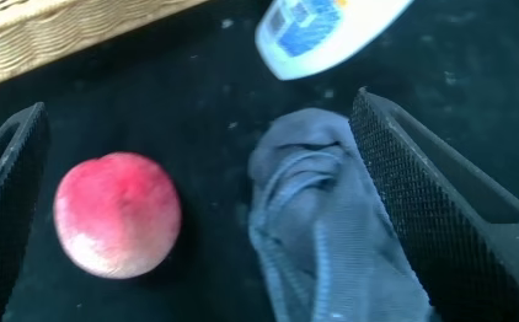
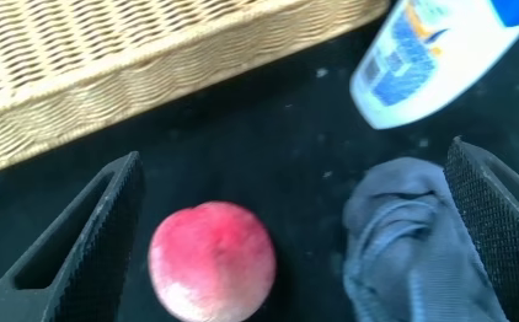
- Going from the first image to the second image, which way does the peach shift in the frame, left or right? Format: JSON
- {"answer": "right"}
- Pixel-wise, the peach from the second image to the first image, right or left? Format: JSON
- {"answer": "left"}
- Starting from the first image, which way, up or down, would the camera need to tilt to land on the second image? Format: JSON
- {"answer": "up"}
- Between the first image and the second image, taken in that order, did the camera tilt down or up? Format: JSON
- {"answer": "up"}
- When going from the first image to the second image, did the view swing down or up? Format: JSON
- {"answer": "up"}
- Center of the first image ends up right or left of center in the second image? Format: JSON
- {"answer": "right"}
